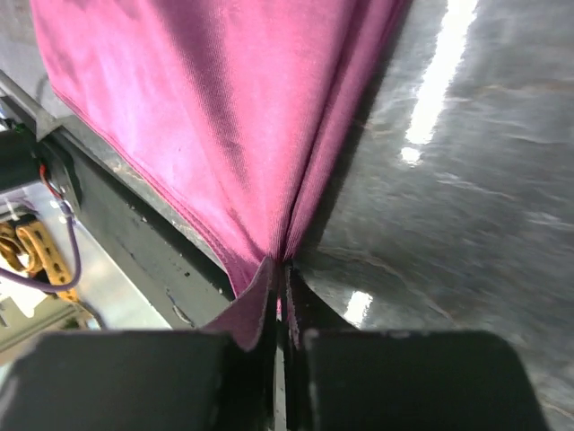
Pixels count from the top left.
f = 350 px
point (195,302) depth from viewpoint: 25.5 cm
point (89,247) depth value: 44.9 cm
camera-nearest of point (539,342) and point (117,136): point (539,342)
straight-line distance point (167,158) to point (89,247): 33.3 cm
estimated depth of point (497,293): 9.1 cm
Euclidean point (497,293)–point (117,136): 21.5 cm
